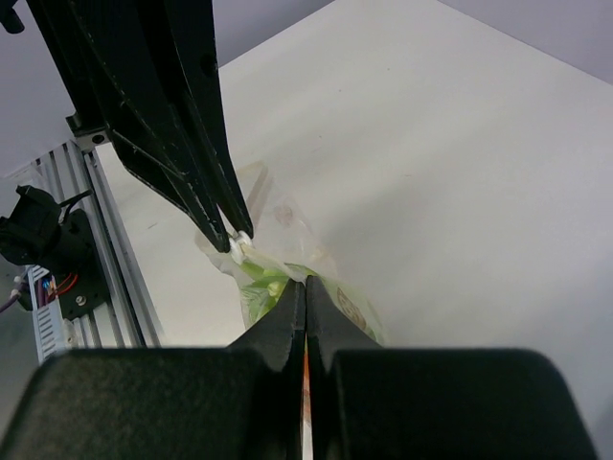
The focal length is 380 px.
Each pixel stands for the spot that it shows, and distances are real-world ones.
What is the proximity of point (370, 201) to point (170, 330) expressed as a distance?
1.033 ft

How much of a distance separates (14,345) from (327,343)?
63.7 cm

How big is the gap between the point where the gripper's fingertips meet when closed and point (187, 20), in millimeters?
116

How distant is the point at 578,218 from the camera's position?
436 mm

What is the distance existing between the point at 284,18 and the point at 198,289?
64.0 centimetres

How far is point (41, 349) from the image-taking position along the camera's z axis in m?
0.51

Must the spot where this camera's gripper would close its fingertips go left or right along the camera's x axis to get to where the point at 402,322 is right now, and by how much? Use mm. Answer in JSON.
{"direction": "right", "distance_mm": 106}

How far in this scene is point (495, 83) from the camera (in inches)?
22.53

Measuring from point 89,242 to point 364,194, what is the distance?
43.2cm

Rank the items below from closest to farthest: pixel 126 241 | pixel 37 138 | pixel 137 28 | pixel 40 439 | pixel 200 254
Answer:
pixel 40 439
pixel 137 28
pixel 200 254
pixel 126 241
pixel 37 138

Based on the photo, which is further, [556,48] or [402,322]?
[556,48]

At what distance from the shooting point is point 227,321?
0.47 m

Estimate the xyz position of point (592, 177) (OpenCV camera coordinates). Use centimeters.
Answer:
(34.8, -7.0, 45.8)

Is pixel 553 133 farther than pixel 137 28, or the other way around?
pixel 553 133

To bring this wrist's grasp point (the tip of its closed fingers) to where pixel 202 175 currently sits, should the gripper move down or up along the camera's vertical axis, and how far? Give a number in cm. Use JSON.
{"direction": "up", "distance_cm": 4.6}

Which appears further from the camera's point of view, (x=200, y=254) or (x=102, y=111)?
(x=200, y=254)

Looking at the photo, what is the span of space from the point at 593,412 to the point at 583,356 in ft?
0.17

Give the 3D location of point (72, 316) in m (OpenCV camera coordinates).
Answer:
(-0.335, 0.116, 0.523)

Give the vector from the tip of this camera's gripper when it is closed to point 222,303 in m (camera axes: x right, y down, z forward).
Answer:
(-0.112, 0.071, 0.339)

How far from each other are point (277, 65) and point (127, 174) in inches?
13.66

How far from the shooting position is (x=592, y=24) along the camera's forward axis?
50.5 cm

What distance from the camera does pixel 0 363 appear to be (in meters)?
0.52

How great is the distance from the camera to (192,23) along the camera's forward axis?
0.15m

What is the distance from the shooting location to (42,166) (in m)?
0.73

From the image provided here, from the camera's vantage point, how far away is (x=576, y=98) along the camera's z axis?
524 mm

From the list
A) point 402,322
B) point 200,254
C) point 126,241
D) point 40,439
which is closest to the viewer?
point 40,439

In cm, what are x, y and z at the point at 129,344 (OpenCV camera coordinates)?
(-23.6, 14.4, 48.7)
